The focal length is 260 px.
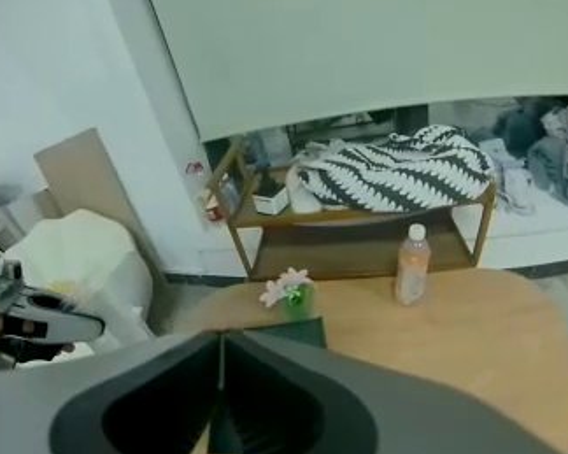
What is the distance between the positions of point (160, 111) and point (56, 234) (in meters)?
0.924

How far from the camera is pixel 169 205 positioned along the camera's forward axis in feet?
3.697

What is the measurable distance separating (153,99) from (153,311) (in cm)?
113.9

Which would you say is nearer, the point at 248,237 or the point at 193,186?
the point at 193,186

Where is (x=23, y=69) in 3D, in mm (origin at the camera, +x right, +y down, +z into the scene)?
(-1213, -755, 748)

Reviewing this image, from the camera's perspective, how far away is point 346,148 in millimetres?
737

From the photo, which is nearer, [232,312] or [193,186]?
[232,312]

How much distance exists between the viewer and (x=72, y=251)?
1.118m

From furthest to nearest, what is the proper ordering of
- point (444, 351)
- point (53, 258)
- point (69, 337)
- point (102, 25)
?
point (53, 258) → point (102, 25) → point (444, 351) → point (69, 337)

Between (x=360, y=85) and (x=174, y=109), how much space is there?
732 mm

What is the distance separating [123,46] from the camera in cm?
68.8

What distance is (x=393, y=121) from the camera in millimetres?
1344

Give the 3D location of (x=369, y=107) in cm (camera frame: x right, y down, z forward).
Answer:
(32.7, -43.2, 93.1)

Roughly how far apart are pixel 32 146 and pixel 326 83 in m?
1.586

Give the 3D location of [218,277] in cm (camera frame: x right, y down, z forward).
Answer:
(-34.8, 27.9, 139.1)

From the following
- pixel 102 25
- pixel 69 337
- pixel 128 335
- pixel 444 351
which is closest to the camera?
pixel 69 337

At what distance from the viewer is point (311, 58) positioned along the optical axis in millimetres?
849

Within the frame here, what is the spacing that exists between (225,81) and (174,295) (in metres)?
1.188

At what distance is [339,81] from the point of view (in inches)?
34.99

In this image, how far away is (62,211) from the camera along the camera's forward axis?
129.3 centimetres

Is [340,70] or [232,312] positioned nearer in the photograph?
[232,312]

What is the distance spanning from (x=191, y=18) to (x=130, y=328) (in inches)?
41.91

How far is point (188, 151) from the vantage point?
1.055 metres
